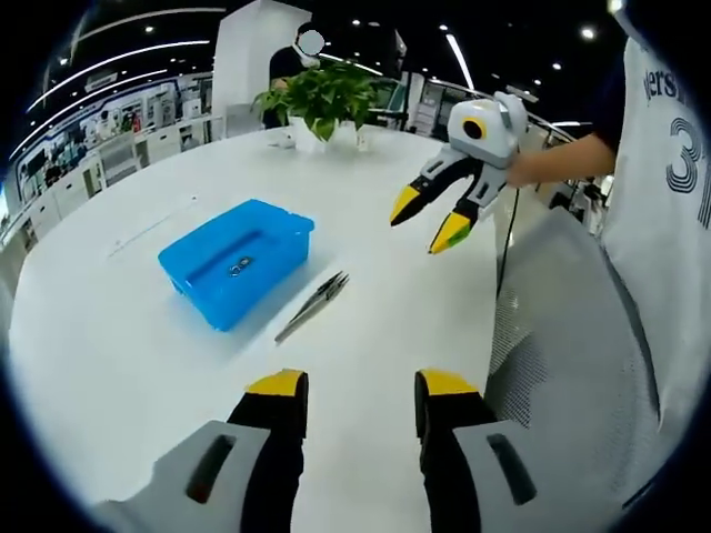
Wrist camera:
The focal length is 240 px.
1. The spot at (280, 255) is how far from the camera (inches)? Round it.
10 in
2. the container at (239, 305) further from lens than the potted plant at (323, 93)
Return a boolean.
False
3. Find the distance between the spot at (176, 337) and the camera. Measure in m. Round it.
0.18 m
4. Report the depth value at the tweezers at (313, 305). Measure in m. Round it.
0.25 m
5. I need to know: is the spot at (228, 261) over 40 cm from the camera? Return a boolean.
False
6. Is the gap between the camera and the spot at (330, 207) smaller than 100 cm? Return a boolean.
True
